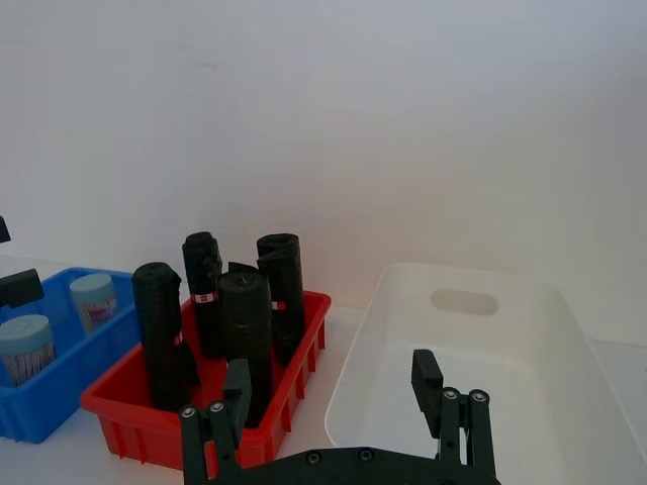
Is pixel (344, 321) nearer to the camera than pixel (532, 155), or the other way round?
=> Pixel (532, 155)
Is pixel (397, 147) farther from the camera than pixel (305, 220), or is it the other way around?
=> Pixel (305, 220)
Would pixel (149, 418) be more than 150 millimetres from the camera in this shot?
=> Yes
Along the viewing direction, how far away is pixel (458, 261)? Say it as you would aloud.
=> Five hundred forty-five millimetres
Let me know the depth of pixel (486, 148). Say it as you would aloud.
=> Four hundred eighty-one millimetres
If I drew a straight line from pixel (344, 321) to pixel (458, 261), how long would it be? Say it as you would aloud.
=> One hundred eighty-two millimetres
